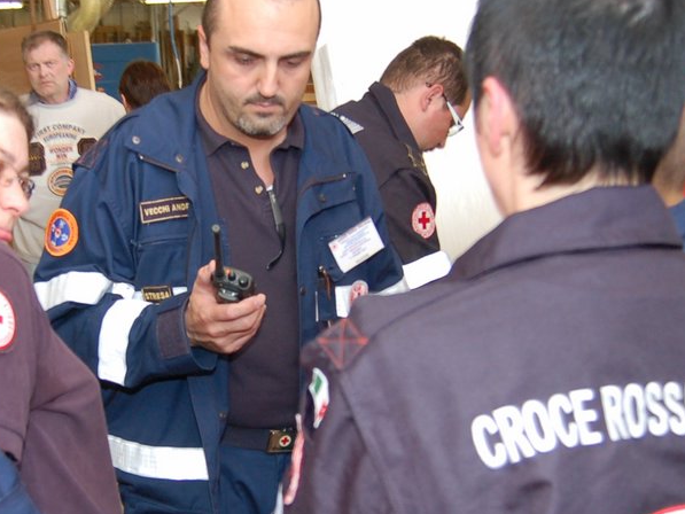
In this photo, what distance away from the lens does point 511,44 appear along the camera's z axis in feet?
4.10

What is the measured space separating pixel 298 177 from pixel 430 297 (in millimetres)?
1488

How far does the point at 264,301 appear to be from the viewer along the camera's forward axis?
2.34m

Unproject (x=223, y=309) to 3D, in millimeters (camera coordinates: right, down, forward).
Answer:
(-239, 104, 2241)

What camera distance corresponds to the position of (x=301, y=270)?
2.63 meters

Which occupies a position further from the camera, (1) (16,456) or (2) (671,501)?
(1) (16,456)

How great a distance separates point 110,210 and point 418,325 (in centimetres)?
151

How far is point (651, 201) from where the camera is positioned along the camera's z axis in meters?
1.26

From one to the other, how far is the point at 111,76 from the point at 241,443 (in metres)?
12.7

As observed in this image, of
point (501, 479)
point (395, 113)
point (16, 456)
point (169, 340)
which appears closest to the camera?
point (501, 479)

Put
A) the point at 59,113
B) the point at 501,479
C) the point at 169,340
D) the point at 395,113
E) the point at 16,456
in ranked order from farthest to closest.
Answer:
the point at 59,113, the point at 395,113, the point at 169,340, the point at 16,456, the point at 501,479

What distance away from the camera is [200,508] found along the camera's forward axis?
2465 millimetres

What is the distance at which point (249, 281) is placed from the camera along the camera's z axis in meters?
2.23

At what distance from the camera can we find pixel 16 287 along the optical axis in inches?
64.0

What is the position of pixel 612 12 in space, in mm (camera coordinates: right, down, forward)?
(279, -256, 1235)

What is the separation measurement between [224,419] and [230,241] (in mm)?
408

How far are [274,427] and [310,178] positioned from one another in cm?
58

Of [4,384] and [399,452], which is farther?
[4,384]

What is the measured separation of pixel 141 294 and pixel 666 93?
4.96 feet

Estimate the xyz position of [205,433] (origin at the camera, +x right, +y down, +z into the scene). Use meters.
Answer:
(-0.30, 0.39, 2.46)

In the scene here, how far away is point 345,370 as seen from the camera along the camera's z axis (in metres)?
1.20

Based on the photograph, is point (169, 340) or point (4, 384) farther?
point (169, 340)

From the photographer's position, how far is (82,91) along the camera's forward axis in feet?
20.8
